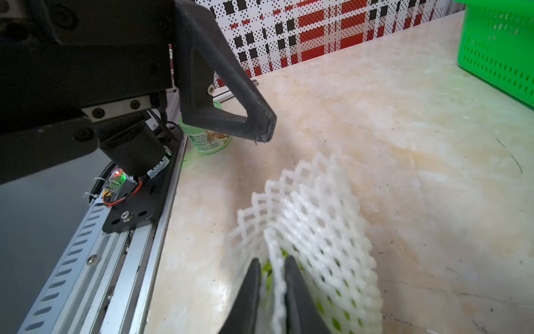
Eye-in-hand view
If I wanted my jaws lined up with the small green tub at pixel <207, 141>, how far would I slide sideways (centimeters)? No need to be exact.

Left by 9 centimeters.

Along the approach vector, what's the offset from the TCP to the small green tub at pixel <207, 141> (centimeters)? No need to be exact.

About 20 centimeters.

